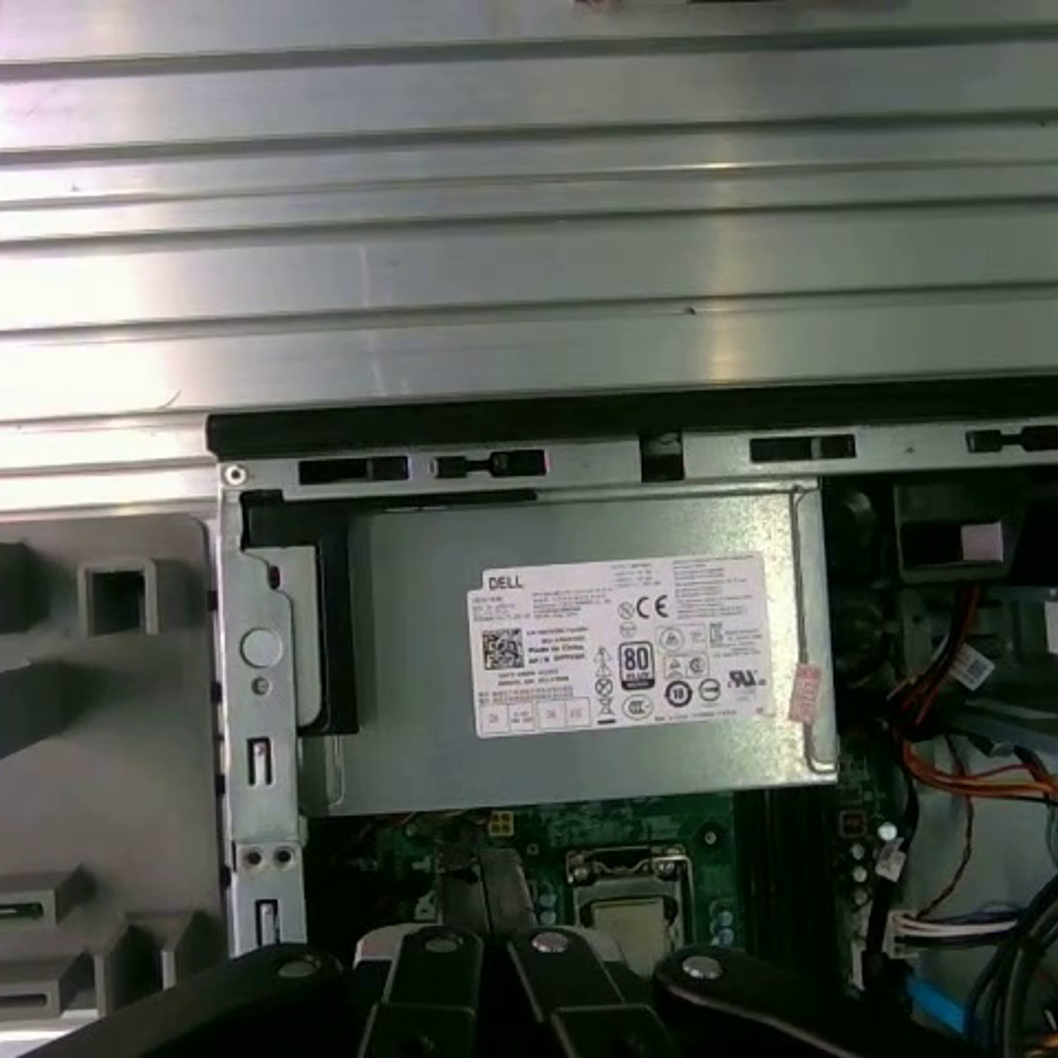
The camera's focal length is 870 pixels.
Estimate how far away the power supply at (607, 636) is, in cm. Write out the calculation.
Physical size ≈ 12.0 cm
Edge pixels: (356, 652), (824, 624)
Apparent size = √((824 − 356)² + (652 − 624)²) = 469 px
Distance from the camera = focal length × physical size ÷ apparent size = 870 × 12.0 ÷ 469 = 22.3 cm
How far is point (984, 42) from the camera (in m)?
0.40
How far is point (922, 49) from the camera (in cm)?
39.4
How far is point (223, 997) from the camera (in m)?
0.10
